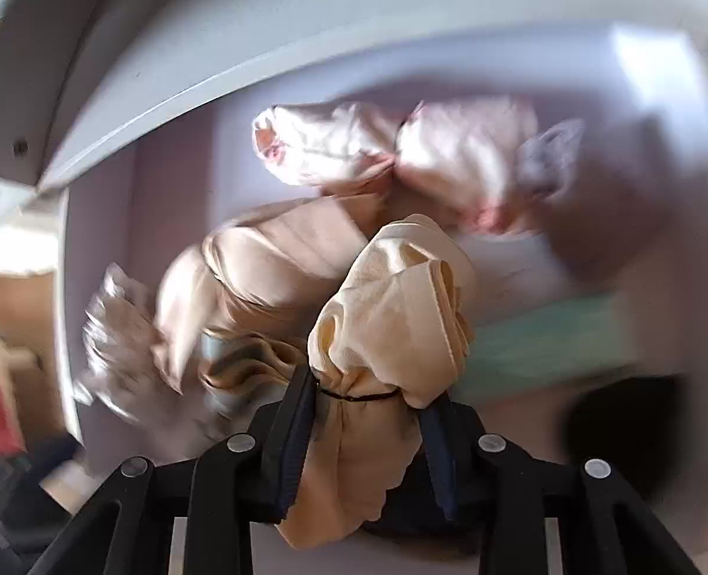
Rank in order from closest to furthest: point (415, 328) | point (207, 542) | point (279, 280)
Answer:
point (207, 542) → point (415, 328) → point (279, 280)

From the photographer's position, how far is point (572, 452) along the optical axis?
171mm

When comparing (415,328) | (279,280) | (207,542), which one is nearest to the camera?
(207,542)

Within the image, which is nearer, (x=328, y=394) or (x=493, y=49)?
(x=328, y=394)

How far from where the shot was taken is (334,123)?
182 mm

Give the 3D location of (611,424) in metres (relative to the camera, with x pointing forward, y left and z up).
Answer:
(0.161, -0.151, -0.083)

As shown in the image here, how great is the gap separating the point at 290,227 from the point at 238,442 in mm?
107

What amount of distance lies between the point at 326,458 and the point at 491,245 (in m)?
0.155

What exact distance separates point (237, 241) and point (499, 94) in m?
0.194

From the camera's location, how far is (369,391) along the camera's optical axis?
0.340ft

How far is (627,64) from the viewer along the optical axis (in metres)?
0.170

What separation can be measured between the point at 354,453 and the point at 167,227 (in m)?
0.256

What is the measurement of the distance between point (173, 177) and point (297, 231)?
190 mm

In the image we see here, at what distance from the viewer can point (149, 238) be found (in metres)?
0.286

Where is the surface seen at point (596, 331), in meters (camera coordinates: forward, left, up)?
(0.177, -0.144, -0.027)

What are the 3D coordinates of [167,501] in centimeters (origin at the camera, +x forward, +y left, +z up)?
(6.4, 4.3, -5.0)

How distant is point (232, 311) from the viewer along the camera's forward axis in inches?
6.71

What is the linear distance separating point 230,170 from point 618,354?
29.8 centimetres

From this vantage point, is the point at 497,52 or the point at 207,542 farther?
the point at 497,52

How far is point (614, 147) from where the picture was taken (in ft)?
0.592

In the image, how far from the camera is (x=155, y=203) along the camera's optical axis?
0.286 m

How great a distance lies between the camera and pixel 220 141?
0.853 feet
